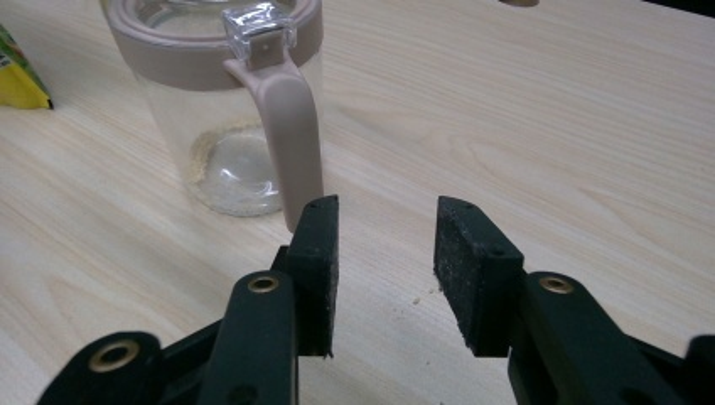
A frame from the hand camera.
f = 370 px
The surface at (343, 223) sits nineteen centimetres from the camera.
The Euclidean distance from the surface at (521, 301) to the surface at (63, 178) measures twenty-three centimetres.
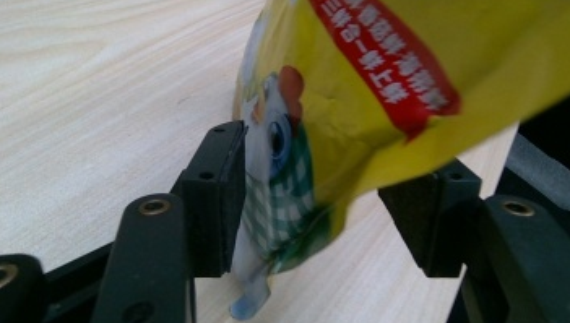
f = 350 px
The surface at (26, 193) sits fourteen centimetres from the camera.
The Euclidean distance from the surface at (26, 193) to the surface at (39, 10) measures twelve centimetres.
